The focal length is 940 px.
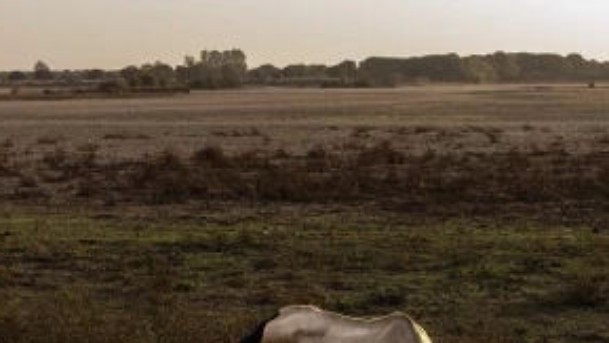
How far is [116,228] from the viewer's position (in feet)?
80.2

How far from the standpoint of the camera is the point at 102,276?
717 inches

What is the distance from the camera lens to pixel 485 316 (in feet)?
48.1

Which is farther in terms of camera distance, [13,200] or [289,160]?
[289,160]

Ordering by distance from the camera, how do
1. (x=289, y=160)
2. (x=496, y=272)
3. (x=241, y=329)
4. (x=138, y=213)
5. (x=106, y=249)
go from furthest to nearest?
1. (x=289, y=160)
2. (x=138, y=213)
3. (x=106, y=249)
4. (x=496, y=272)
5. (x=241, y=329)

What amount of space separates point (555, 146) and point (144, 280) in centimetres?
3265

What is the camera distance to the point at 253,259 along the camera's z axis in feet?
64.5

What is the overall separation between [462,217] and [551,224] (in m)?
2.45

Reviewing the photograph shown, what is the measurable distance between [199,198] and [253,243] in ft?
29.8

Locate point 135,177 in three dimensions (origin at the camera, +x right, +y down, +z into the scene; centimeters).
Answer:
(-607, 25, 3518)

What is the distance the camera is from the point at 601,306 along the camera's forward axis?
1507 cm

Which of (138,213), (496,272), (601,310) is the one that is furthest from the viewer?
(138,213)

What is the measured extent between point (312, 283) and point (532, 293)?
3958 millimetres

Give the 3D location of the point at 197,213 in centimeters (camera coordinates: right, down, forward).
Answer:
(-300, 120, 2710)

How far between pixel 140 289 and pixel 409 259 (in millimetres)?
5442

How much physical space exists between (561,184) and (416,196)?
200 inches

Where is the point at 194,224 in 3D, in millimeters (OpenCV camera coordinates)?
(-2825, 1385, 25036)

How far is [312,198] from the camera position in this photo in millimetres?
29356

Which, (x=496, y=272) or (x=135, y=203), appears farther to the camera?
(x=135, y=203)

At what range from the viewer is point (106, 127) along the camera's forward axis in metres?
66.9

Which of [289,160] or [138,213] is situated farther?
[289,160]

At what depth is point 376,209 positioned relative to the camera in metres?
27.2

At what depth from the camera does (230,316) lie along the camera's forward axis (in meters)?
14.2
